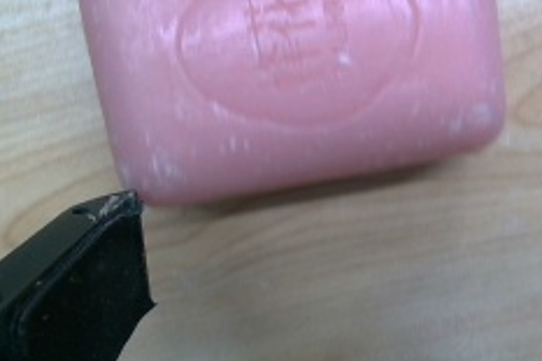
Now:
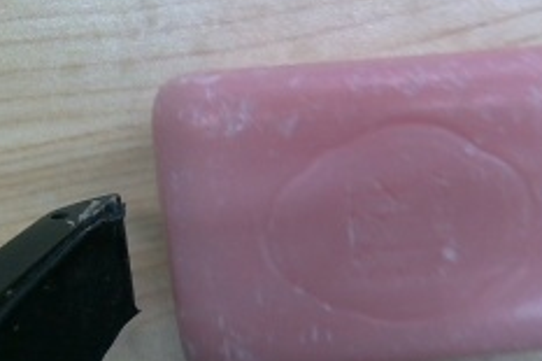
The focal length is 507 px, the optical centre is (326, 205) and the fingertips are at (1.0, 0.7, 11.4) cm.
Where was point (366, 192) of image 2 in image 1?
[263, 7]
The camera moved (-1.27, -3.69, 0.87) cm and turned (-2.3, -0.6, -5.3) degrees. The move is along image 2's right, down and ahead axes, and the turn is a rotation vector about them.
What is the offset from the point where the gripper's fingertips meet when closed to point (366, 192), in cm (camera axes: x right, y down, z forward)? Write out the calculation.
Match in image 1: (263, 7)
Lens distortion: small
With the camera's turn undone = (263, 7) rotated by (2.3, 0.6, 5.3) degrees = (287, -21)
Disparity in y = -21 - 192 = -213 px
Pixels from centre = -21 - 205 = -226 px
Depth = (focal length · move down - pixels from centre · move ahead) / disparity = (507 · (-3.69) - (-226) · 0.87) / (-213) = (-1870.83 - (-196.62)) / (-213) = -1674.21 / (-213) = 7.9 cm
Right of the camera = (x - centre x) · depth / focal length = (366 - 326) · 7.9 / 507 = 0.6 cm
Down from the camera = (y - centre y) · depth / focal length = (192 - 205) · 7.9 / 507 = -0.2 cm
From the fingertips = (right, down, depth) - fingertips = (0.6, -0.2, 7.9) - (1.0, 0.7, 11.4) = (-0.4, -0.9, -3.5) cm
Between the fingers? no
